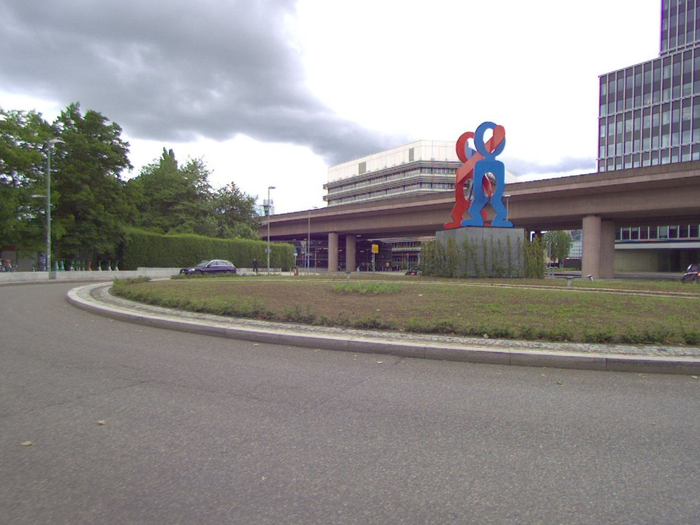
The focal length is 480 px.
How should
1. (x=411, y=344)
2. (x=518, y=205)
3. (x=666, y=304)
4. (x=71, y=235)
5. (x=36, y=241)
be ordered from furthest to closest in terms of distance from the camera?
(x=518, y=205) > (x=71, y=235) > (x=36, y=241) > (x=666, y=304) > (x=411, y=344)

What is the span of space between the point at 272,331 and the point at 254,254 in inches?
2232

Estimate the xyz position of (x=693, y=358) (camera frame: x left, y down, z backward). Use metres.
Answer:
(-4.56, 1.23, -6.70)

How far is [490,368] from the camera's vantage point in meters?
6.81

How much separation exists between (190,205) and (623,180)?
169 ft

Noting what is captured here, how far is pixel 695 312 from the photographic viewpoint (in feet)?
34.5

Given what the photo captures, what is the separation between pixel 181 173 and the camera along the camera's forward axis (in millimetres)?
59131

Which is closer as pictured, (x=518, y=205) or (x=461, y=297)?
(x=461, y=297)

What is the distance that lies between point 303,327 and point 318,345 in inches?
55.4

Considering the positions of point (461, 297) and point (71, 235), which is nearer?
point (461, 297)

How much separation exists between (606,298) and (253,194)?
6264cm

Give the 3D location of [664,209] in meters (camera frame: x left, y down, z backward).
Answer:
(-38.18, -6.16, -61.33)

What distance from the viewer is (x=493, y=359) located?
7.05m

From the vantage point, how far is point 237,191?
230ft

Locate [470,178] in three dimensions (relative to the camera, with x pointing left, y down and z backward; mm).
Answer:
(-5800, -3942, -23909)

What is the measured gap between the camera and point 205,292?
47.7 feet

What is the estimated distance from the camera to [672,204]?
56.0 m

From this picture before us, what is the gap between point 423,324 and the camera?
8.86 meters

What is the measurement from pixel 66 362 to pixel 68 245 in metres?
39.4

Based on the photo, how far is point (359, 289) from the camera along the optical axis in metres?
13.4

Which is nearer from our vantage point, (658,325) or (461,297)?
(658,325)

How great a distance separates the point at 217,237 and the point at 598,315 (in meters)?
52.0

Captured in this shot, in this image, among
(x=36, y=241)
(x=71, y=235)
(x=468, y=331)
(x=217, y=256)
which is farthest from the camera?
(x=217, y=256)
